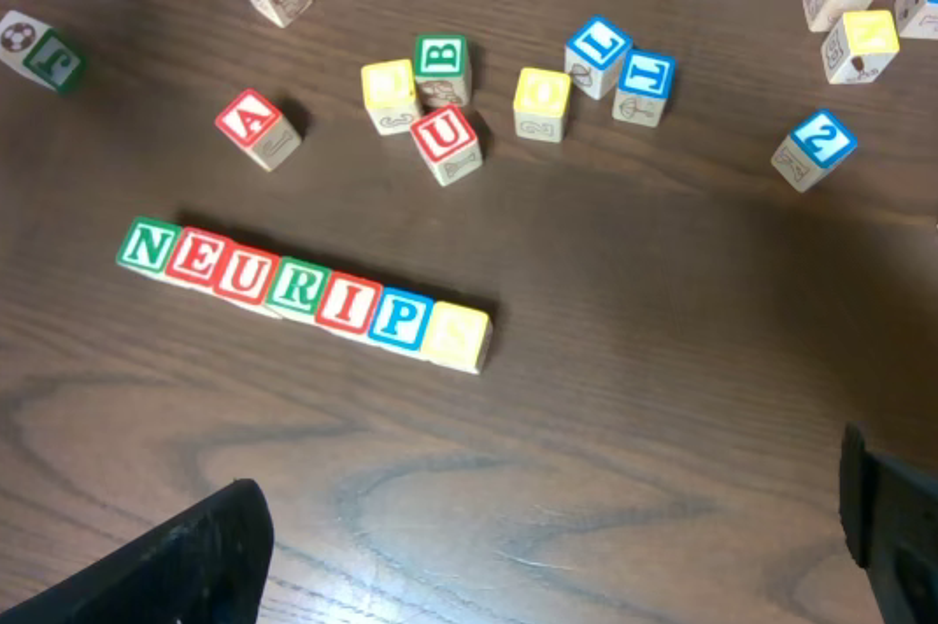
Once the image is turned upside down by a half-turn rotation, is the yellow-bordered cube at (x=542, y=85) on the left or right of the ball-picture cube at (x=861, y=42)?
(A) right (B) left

A

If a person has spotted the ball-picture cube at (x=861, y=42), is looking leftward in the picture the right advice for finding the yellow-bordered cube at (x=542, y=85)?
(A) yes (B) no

A

